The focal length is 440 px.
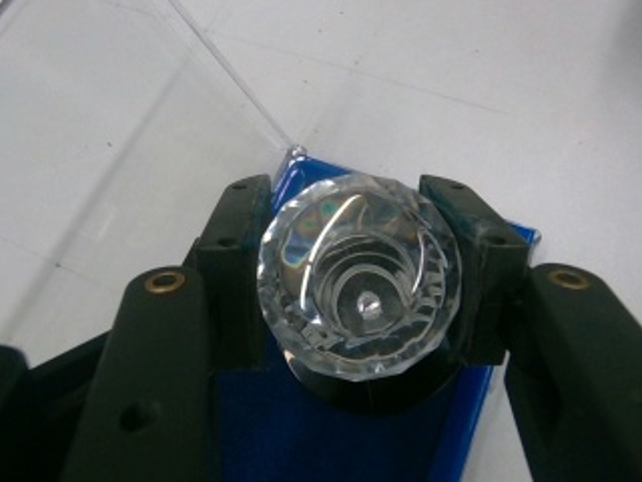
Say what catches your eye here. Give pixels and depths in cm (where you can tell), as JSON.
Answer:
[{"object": "faceted glass cap", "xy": [360, 274]}, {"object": "blue-lined case", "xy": [462, 416], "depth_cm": 11.8}]

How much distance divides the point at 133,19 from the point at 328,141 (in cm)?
11.8

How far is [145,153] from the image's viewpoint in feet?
0.58

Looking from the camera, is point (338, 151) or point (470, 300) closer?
point (470, 300)

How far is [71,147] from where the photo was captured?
18.3cm

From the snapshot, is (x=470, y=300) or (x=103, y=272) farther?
(x=103, y=272)

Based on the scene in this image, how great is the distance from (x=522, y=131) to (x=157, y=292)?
0.476ft

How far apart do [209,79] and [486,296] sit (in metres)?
0.15

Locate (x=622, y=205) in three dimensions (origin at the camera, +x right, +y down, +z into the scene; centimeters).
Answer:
(10.4, -1.2, 14.9)

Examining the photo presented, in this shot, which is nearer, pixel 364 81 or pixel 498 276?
pixel 498 276

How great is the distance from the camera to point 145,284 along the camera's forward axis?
7.6 centimetres

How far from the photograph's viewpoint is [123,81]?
0.631ft

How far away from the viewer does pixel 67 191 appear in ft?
0.58

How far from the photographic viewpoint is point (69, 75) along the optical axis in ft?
0.65

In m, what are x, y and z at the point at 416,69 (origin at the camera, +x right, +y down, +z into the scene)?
(0.039, -0.070, 0.178)

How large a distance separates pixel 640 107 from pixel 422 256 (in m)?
0.14

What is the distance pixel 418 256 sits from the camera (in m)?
0.09

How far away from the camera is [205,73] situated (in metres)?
0.19
